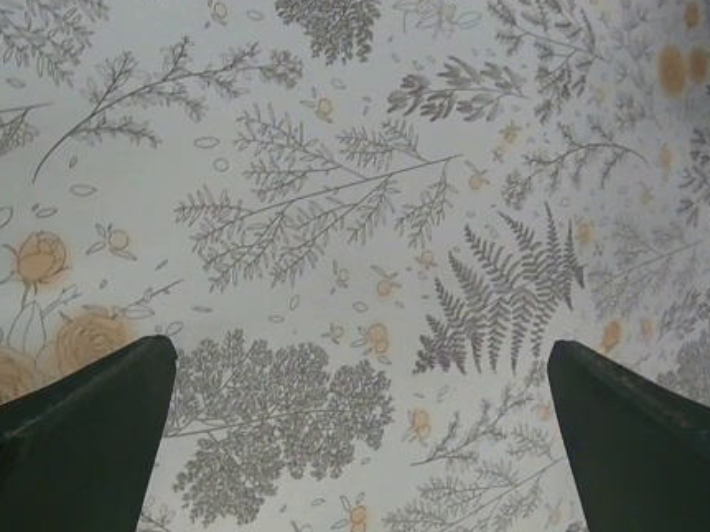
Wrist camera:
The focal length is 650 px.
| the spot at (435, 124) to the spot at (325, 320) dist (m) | 0.125 |
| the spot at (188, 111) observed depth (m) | 0.276 |
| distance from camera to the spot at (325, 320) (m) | 0.320 |
